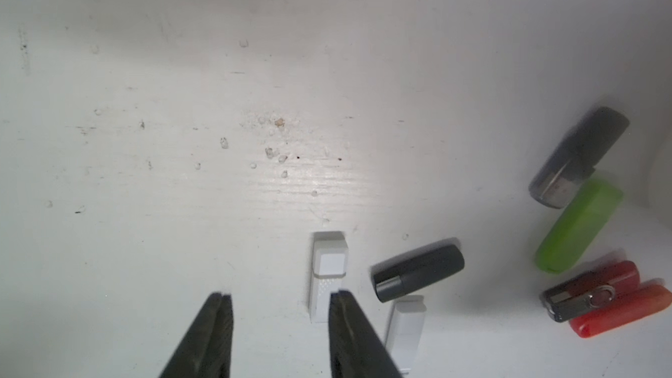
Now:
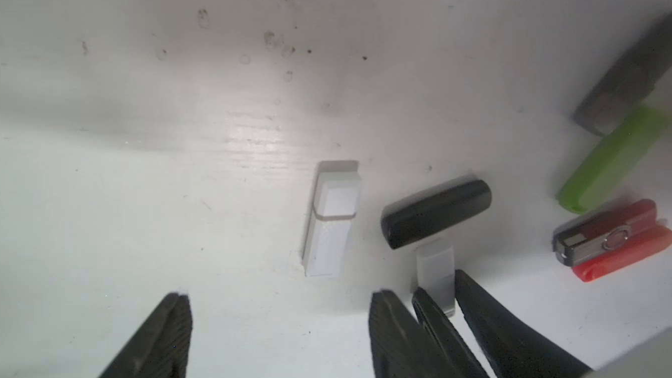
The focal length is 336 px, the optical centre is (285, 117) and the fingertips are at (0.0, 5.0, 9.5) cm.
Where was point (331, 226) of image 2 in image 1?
[326, 283]
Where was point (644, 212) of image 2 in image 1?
[627, 273]
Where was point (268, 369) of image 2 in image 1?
out of view
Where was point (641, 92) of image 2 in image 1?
[583, 174]
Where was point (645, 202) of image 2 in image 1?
[626, 264]
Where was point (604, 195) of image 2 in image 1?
[576, 258]
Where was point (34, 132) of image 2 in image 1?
[117, 218]
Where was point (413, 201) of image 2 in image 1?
[394, 263]
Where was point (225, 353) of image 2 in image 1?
out of view
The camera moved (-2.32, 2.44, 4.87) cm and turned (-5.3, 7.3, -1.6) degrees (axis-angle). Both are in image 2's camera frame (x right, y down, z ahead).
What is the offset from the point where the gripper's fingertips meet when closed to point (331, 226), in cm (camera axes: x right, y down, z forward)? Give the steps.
In image 1: (326, 283)
Lens distortion: small
With the camera's turn undone = (326, 283) rotated by (5.3, -7.3, 1.6) degrees = (278, 245)
Shift in x = 278 − 331 = -53 px
Pixels from centre = 278 − 285 = -7 px
Depth = (focal length × move right − pixels from centre × move ahead) / shift = (336 × (-2.32) − (-7) × 4.87) / (-53) = (-779.52 − (-34.09)) / (-53) = -745.43 / (-53) = 14.1 cm
Right of the camera ≈ 1.9 cm
Down from the camera ≈ 4.3 cm
From the fingertips = (right, down, depth) − fingertips = (1.9, 4.3, 14.1) − (0.0, 5.0, 9.5) = (1.9, -0.7, 4.6) cm
Between the fingers? no
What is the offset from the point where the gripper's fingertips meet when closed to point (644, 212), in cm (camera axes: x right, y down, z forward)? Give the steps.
In image 1: (627, 273)
Lens distortion: small
With the camera's turn undone = (627, 273) rotated by (5.3, -7.3, 1.6) degrees = (536, 230)
Shift in x = 536 − 644 = -108 px
Pixels from centre = 536 − 285 = 251 px
Depth = (focal length × move right − pixels from centre × move ahead) / shift = (336 × (-2.32) − 251 × 4.87) / (-108) = (-779.52 − 1222.37) / (-108) = -2001.89 / (-108) = 18.5 cm
Right of the camera ≈ 19.9 cm
Down from the camera ≈ 4.9 cm
From the fingertips = (right, down, depth) − fingertips = (19.9, 4.9, 18.5) − (0.0, 5.0, 9.5) = (19.9, -0.1, 9.0) cm
Between the fingers? no
